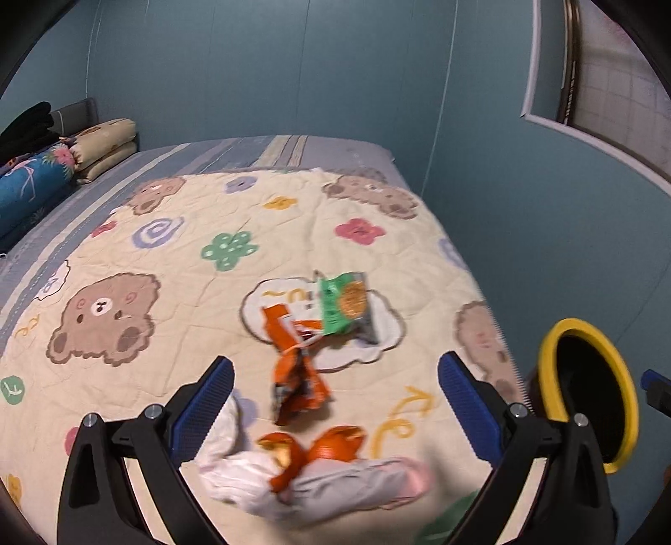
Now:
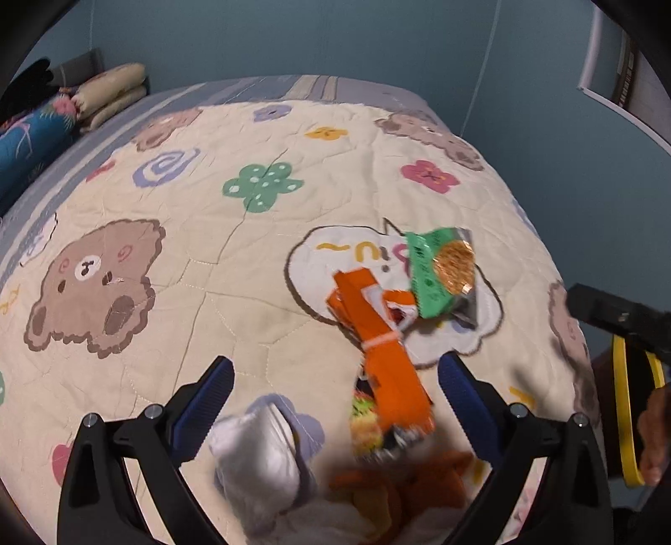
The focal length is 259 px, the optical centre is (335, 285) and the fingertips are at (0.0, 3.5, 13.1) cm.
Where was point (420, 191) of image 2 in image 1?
[347, 246]
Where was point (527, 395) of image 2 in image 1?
[424, 392]
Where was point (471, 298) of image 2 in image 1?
[364, 321]
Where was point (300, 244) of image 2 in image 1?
[252, 293]
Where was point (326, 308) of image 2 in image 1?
[265, 334]
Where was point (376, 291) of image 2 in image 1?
[287, 319]
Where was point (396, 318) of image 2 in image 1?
[304, 337]
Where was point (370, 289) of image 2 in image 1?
[283, 317]
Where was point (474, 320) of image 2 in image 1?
[374, 338]
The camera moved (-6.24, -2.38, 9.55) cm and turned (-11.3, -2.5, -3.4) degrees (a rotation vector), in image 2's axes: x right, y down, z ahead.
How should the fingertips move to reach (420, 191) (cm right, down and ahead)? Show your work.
Same point in image 1: (347, 246)
Lens distortion: too large to triangulate
Estimated depth ≈ 29.5 cm
Right of the camera ≈ 10.5 cm
Down from the camera ≈ -11.7 cm
From the fingertips = (right, down, depth) - fingertips = (10.5, -11.7, 29.5) - (0.0, 3.5, 13.1) = (10.5, -15.2, 16.4) cm
Between the fingers? no
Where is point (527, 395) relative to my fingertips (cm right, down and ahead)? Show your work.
Same point in image 1: (424, 392)
Lens distortion: too large to triangulate
Estimated depth ≈ 15.5 cm
Right of the camera ≈ 15.9 cm
Down from the camera ≈ 9.2 cm
From the fingertips = (right, down, depth) - fingertips = (15.9, 9.2, 15.5) - (0.0, 3.5, 13.1) = (15.9, 5.7, 2.4) cm
Between the fingers? no
